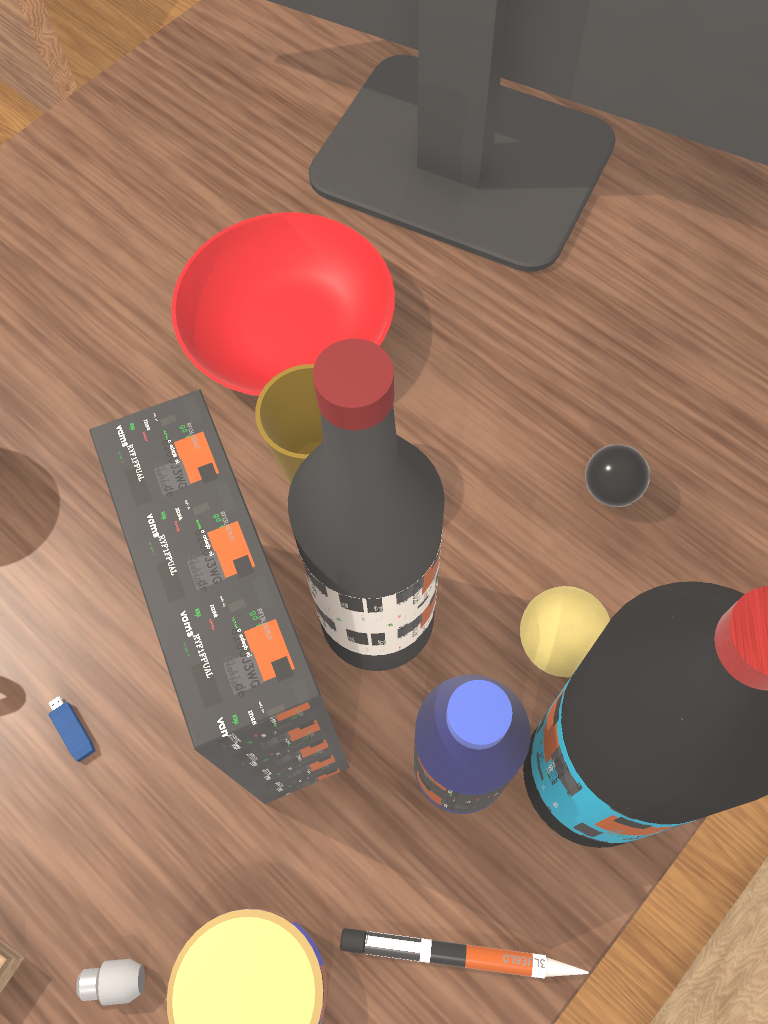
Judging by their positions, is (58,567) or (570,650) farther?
(58,567)

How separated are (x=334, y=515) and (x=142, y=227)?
450mm

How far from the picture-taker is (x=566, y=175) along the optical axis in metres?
0.752

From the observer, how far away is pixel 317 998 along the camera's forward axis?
497 mm

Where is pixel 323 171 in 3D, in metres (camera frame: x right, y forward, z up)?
(-0.050, 0.760, 0.280)

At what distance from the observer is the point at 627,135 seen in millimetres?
781

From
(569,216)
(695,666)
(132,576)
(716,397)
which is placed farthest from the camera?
(569,216)

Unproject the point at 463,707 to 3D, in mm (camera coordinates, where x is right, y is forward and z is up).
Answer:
(37, 429, -91)

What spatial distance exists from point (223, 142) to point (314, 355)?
23.4 cm

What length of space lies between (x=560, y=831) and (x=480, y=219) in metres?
0.463

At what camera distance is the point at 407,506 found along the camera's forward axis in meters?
0.414

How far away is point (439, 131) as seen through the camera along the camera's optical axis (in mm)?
714

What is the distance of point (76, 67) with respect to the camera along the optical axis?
2.099 metres

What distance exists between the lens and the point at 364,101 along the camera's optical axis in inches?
31.10

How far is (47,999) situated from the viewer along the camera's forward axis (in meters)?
0.530

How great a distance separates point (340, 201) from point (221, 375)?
0.636 ft

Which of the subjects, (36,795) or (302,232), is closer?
(36,795)

